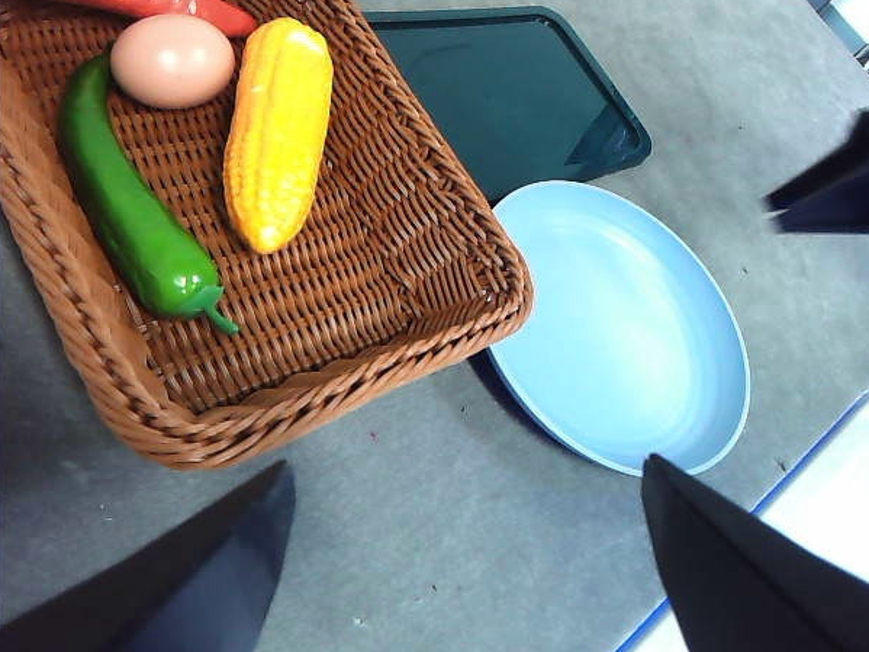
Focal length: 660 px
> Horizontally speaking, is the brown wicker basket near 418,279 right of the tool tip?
nope
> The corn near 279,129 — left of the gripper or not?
yep
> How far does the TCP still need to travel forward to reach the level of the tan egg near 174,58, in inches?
9.2 inches
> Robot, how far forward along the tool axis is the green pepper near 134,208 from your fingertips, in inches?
6.6 inches
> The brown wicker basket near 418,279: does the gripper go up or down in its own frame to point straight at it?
down
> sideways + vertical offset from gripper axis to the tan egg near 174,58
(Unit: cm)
14.2 centimetres left and 7.6 centimetres up
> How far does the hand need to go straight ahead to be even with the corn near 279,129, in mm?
215 millimetres
